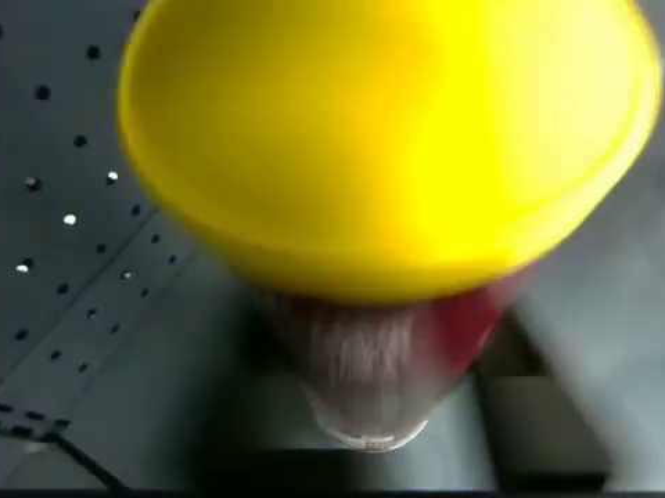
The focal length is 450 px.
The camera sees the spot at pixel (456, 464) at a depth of 0.218 m.
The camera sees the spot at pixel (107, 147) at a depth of 0.217 m.
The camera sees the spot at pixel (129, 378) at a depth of 0.258 m.
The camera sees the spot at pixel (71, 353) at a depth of 0.244 m.
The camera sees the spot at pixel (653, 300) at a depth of 0.250 m.
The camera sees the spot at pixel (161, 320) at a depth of 0.273 m.
